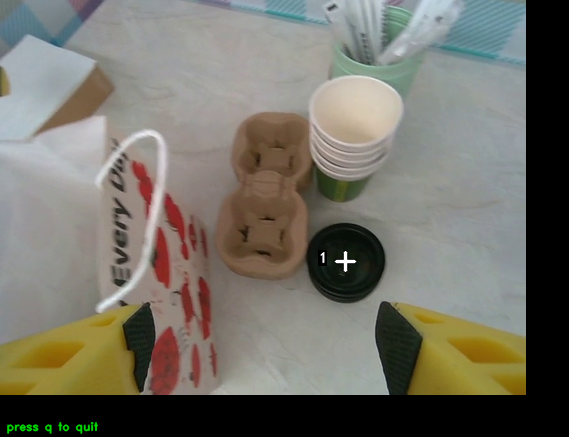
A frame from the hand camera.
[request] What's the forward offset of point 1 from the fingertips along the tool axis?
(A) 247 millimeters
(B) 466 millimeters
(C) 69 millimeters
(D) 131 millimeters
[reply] A
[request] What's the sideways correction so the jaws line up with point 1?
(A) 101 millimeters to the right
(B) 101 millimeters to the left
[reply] A
